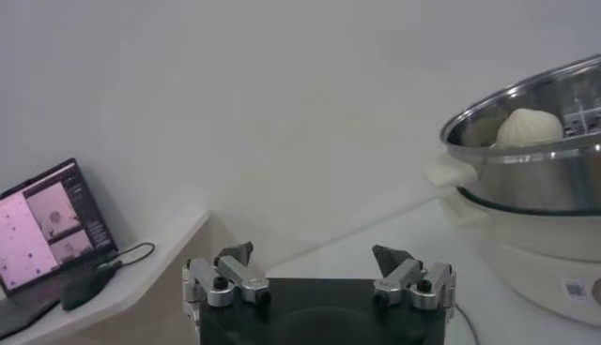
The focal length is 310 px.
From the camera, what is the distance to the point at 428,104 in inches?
26.72

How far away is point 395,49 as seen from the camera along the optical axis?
0.655m

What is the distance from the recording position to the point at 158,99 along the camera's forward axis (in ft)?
2.356

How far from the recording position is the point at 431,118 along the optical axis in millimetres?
685

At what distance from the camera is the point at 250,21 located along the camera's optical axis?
0.660 m

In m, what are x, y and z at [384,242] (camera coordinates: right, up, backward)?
(0.178, -0.137, -0.657)

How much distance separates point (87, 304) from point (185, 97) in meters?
0.453

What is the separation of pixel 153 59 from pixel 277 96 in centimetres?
29.3

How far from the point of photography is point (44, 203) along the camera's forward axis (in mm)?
787

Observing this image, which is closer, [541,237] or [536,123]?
[541,237]

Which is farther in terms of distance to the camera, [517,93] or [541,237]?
[517,93]

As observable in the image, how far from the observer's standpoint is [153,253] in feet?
2.010

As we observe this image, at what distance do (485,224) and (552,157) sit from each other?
0.122 m

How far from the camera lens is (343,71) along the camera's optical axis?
0.672m

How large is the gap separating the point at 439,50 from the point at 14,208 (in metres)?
1.110

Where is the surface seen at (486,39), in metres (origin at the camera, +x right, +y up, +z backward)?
(0.390, 0.289, -0.643)

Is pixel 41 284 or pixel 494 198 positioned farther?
pixel 41 284
